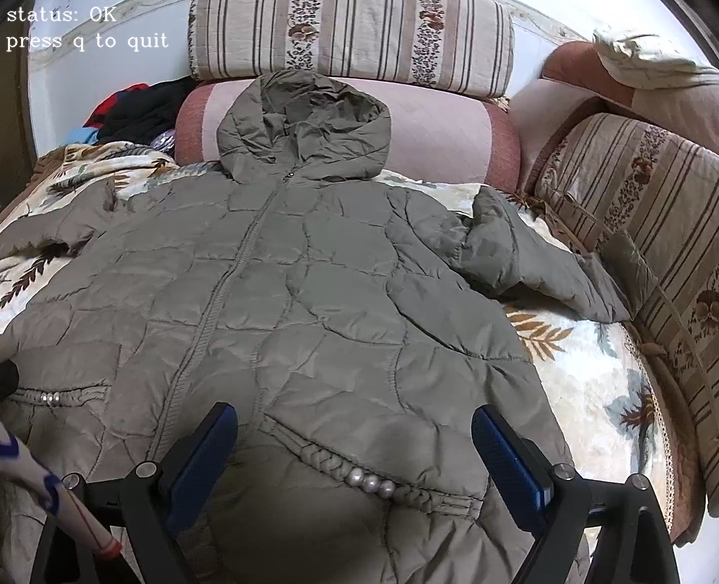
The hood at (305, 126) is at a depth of 50.0 cm.
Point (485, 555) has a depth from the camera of 10.6 cm.
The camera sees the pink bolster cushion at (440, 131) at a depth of 57.0 cm.
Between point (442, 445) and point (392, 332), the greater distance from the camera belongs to point (392, 332).
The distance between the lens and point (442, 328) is 23.6 cm.
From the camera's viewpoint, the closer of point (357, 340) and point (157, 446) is point (157, 446).
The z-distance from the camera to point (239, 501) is 11.9 cm.
